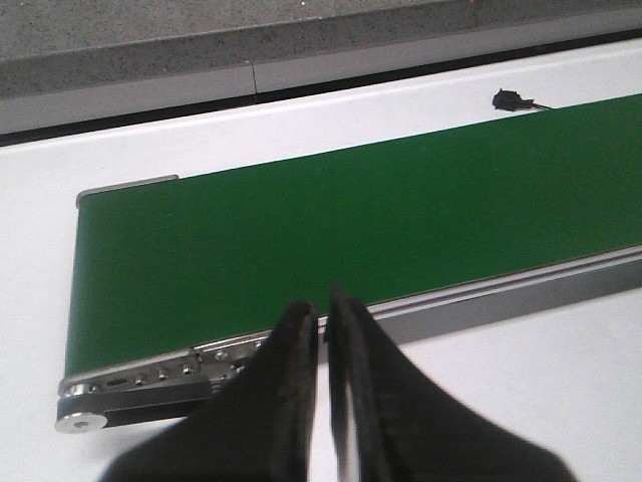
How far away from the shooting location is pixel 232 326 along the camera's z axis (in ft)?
1.039

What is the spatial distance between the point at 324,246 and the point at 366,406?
11.13 inches

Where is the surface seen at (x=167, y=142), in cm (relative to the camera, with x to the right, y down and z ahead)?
(-16.7, -8.2, 53.2)

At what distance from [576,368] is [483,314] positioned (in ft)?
0.248

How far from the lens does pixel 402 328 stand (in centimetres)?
35.7

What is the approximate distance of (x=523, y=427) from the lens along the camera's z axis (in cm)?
33.9

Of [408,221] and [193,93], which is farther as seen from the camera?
[193,93]

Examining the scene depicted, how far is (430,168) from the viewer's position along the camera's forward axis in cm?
40.4

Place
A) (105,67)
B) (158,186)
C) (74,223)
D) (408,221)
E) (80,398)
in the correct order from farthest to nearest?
(105,67) → (74,223) → (158,186) → (408,221) → (80,398)

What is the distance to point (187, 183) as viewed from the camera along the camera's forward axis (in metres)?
0.398

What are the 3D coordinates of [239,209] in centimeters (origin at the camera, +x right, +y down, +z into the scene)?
(-6.4, -0.7, 38.0)

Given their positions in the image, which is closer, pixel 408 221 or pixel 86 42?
pixel 408 221

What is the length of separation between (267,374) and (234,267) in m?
0.272

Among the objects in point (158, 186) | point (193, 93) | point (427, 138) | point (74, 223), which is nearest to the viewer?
point (158, 186)

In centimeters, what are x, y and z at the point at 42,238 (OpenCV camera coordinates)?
(-25.2, 1.8, 44.8)

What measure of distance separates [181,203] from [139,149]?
0.174 m

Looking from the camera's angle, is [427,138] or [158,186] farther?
[427,138]

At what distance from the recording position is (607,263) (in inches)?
13.98

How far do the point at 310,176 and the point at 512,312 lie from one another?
0.626 feet

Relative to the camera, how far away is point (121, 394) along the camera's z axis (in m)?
0.296

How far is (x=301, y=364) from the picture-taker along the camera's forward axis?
8.9 cm

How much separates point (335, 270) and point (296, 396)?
0.874 ft

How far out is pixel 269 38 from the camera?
20.05 inches
